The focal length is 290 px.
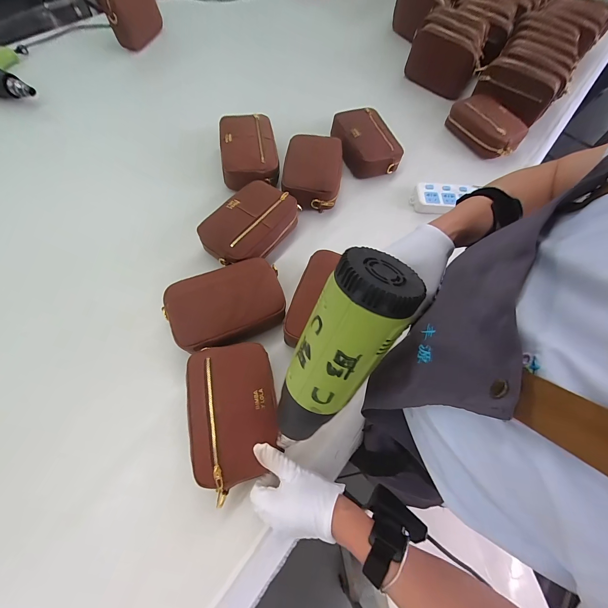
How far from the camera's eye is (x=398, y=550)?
0.305 m

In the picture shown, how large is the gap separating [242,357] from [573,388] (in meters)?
0.373

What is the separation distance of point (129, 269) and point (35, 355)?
0.249m

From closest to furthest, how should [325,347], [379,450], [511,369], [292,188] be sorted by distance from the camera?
1. [511,369]
2. [325,347]
3. [379,450]
4. [292,188]

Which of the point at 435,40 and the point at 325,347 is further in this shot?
the point at 435,40

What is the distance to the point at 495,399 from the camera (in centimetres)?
17.8

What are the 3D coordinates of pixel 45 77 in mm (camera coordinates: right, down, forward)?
(-742, -649, 818)

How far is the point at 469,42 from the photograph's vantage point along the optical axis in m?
0.769

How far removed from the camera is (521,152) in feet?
2.979

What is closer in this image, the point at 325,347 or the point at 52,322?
the point at 325,347

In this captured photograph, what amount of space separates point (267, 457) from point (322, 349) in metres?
0.221

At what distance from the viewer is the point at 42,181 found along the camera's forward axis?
0.804m

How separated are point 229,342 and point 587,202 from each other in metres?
0.438

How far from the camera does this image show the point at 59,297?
0.612 m

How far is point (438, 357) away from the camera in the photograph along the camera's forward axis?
23.2 centimetres

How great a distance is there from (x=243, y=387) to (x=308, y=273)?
8.66 inches

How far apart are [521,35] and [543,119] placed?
253mm

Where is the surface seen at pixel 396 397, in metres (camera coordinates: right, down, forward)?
(0.084, 0.085, 0.260)

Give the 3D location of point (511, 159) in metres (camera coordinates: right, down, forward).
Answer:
(0.676, -0.471, 0.927)

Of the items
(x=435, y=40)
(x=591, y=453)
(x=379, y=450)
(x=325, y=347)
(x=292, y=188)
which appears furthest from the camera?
(x=435, y=40)

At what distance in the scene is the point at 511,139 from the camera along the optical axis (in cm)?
73.0

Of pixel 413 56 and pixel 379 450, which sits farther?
pixel 413 56

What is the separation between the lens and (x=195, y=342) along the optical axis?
453 millimetres
